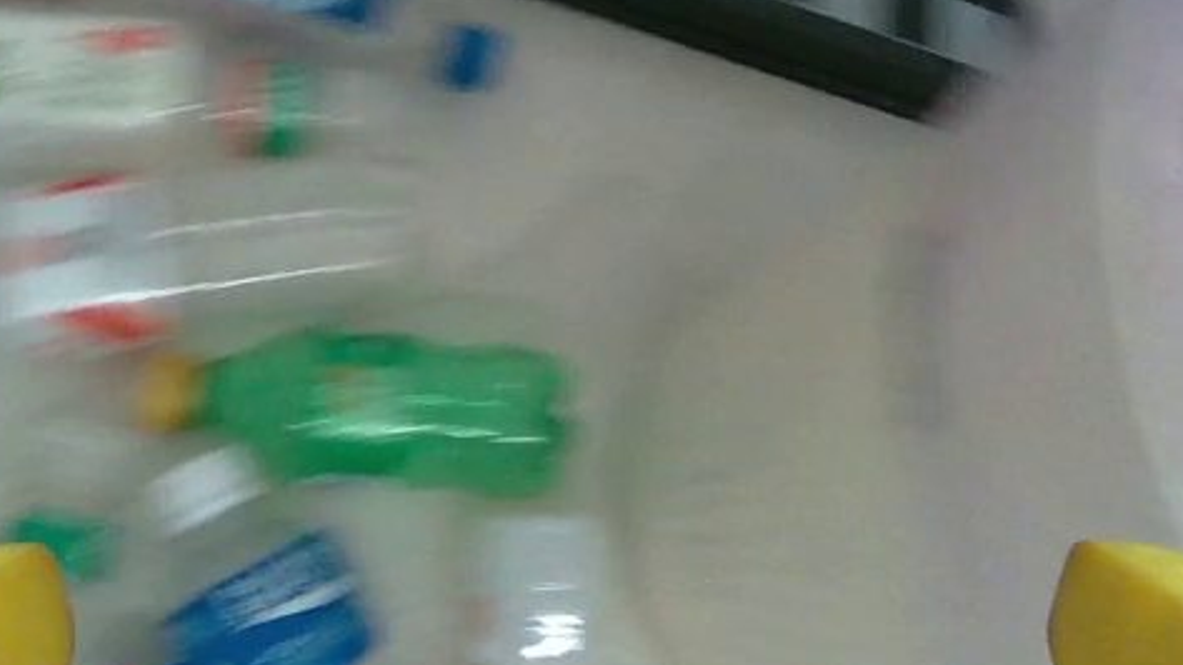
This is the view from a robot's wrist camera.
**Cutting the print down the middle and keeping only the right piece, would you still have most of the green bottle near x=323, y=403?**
No

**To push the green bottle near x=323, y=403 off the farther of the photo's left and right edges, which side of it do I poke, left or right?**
Left

